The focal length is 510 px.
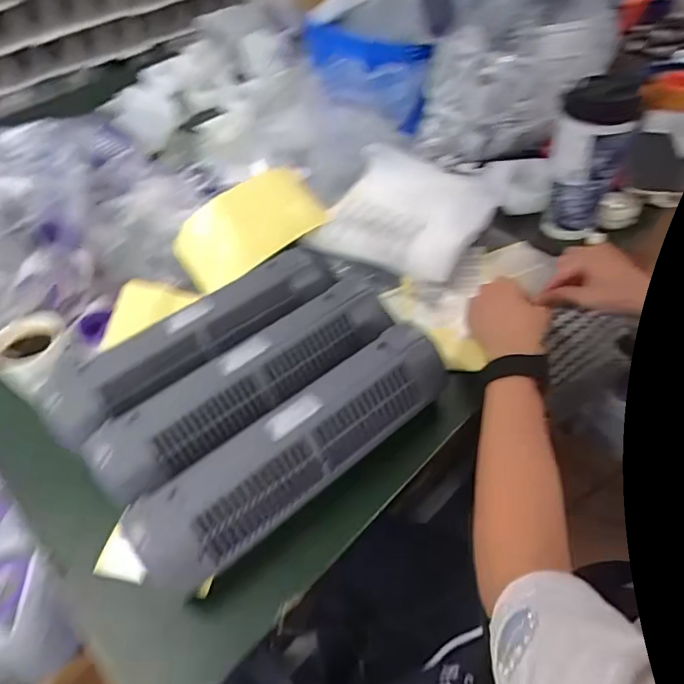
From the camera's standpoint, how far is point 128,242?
0.69 metres

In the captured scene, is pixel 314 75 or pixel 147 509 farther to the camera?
pixel 314 75

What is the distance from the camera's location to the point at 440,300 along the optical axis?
629 millimetres

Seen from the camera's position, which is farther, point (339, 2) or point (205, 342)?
point (339, 2)

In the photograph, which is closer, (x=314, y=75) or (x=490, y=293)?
(x=490, y=293)

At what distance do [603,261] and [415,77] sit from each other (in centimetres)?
42.7

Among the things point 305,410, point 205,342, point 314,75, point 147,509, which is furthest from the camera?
point 314,75

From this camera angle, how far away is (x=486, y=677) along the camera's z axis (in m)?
0.49

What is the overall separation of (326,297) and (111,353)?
22.1cm

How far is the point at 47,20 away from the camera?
1731 millimetres

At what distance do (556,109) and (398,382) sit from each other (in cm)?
55.6

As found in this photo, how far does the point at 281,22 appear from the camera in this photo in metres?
1.18

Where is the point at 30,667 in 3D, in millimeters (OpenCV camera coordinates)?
(-354, 369, 580)

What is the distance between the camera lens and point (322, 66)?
852 mm

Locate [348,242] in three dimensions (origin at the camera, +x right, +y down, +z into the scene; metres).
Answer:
(0.009, -0.131, 0.678)

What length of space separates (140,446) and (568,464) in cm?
60.5

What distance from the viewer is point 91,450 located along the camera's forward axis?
43.8 centimetres

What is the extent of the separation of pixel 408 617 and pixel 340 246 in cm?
44.5

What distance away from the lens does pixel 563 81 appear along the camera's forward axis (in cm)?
74.7

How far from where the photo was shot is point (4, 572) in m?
0.53

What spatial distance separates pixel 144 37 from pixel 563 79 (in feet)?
5.92

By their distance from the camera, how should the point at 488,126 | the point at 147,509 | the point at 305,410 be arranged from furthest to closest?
the point at 488,126 > the point at 305,410 > the point at 147,509

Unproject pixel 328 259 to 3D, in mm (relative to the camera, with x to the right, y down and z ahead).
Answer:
(-18, -111, 685)
